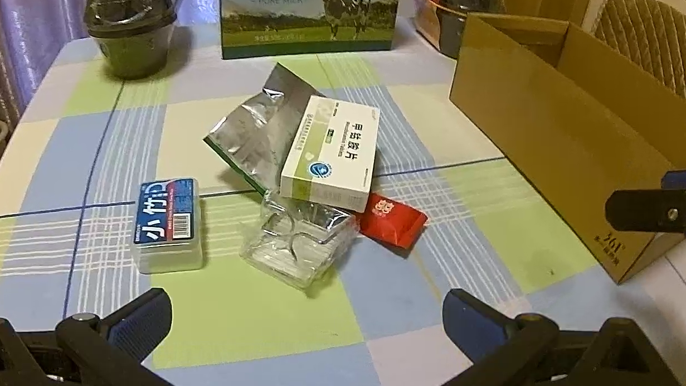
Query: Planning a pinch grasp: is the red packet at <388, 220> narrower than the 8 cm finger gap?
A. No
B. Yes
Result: B.
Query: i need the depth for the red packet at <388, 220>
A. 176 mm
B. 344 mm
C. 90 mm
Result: B.
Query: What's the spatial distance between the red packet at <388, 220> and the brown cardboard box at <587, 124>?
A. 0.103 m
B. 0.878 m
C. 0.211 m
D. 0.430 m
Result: C.
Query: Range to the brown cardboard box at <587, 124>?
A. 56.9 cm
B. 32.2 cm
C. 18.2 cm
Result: B.
